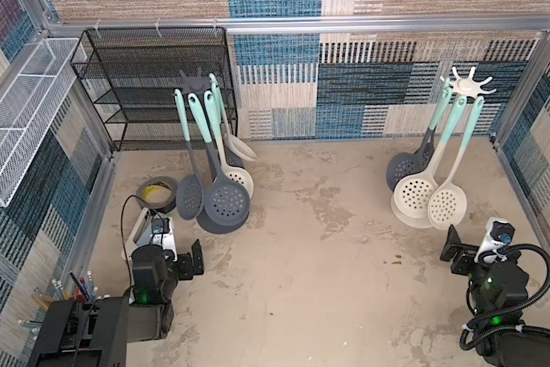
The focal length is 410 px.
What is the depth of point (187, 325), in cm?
88.7
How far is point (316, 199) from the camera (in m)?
1.10
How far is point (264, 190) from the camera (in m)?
1.12
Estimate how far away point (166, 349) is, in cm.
85.6
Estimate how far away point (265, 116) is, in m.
1.20
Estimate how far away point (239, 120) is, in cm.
118.3
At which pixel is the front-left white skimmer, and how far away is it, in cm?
(238, 179), 95.5 cm
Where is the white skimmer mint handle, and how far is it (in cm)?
(241, 149), 106.5 cm
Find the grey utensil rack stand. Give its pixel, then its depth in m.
(196, 85), 0.762 m
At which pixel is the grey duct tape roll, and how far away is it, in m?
(165, 209), 1.069 m
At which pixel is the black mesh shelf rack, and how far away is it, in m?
(132, 73), 1.082 m
